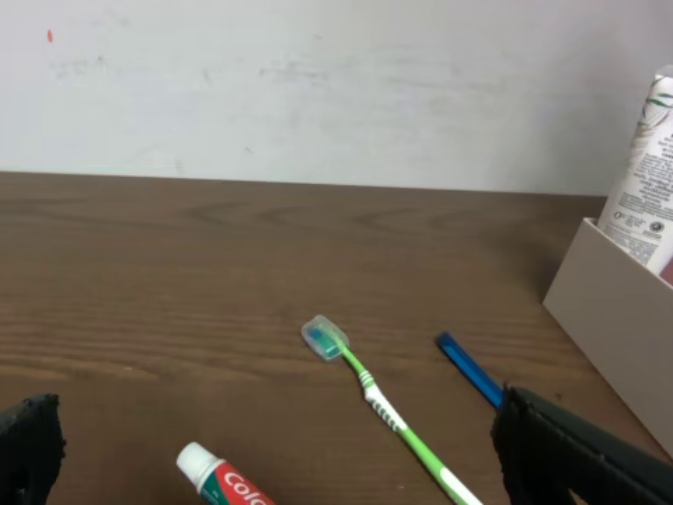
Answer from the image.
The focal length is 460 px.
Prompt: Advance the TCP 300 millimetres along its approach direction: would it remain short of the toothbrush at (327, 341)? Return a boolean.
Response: False

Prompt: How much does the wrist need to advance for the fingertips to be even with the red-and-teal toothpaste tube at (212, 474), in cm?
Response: 9.1 centimetres

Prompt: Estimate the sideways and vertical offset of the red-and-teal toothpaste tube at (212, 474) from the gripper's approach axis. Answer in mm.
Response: Left: 29 millimetres, down: 135 millimetres

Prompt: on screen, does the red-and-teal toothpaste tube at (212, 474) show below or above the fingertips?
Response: Below

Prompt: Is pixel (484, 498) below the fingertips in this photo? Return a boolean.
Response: True

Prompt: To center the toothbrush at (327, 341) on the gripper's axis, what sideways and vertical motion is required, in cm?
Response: Right: 4.4 centimetres, down: 14.0 centimetres

